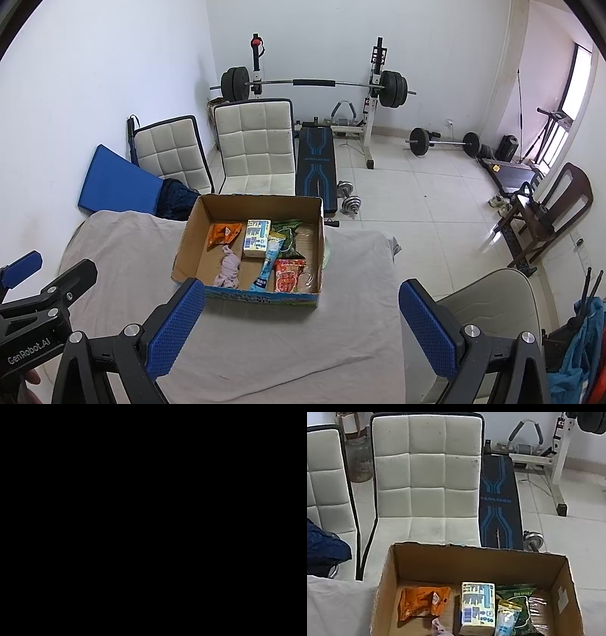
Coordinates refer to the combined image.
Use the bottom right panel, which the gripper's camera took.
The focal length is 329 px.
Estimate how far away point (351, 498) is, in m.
1.105
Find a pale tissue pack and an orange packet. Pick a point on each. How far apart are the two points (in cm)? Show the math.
Pale tissue pack: at (477, 609), depth ≈ 55.2 cm
Orange packet: at (420, 602), depth ≈ 56.5 cm
Offset across the image ≈ 9.9 cm
Depth offset = 56.5 - 55.2 = 1.3 cm
Total distance = sqrt(offset across the image^2 + depth offset^2) = sqrt(9.9^2 + 1.3^2) = 10.0 cm
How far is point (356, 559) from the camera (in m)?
1.101
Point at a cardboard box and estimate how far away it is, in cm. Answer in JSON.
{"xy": [567, 603], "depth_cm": 52.9}
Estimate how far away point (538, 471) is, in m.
2.145
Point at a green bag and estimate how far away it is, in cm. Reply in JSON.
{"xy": [522, 607], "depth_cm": 54.6}
